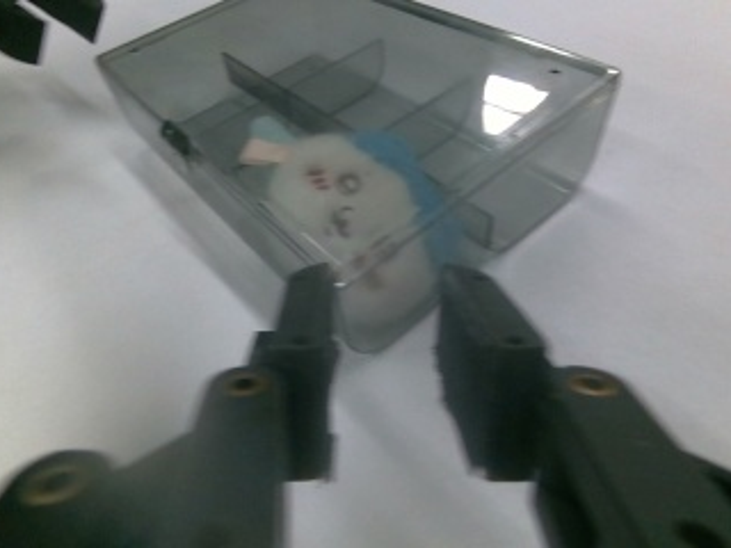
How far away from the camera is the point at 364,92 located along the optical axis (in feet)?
0.839

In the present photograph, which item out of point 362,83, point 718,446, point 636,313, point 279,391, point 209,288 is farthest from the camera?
point 362,83

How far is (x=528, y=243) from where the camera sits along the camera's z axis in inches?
7.33

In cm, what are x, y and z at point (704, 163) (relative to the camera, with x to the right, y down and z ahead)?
(13.4, -4.4, 20.2)

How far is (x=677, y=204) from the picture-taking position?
19.1 cm

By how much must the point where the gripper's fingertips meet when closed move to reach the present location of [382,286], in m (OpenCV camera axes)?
(0.001, -0.003, 0.027)

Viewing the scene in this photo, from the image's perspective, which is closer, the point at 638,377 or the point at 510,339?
the point at 510,339

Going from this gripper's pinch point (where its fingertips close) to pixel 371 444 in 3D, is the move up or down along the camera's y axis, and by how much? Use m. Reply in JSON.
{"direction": "down", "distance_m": 0.043}

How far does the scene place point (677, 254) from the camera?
176 millimetres

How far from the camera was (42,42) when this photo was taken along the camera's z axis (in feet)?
0.886

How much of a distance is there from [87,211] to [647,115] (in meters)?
0.258

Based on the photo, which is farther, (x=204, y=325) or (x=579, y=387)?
(x=204, y=325)

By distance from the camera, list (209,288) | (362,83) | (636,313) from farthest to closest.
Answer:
(362,83), (209,288), (636,313)

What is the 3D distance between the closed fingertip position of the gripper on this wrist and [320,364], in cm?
3.8

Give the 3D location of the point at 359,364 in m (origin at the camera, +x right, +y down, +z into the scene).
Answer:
(-0.002, 0.029, 0.161)

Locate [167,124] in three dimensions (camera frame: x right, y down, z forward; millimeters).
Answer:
(-72, -54, 176)

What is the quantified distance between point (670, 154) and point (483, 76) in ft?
0.272

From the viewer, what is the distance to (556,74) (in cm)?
18.2

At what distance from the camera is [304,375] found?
0.252 ft

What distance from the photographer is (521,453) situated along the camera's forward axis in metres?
0.078

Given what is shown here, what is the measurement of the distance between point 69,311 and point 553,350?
0.177 meters

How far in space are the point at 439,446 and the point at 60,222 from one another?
0.196m

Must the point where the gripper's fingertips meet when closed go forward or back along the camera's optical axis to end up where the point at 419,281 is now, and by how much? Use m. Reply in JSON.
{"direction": "forward", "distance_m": 0.040}

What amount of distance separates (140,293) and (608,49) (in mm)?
259

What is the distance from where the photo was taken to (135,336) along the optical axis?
0.177m

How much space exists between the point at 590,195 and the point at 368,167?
99 millimetres

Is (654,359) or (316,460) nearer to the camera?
(316,460)
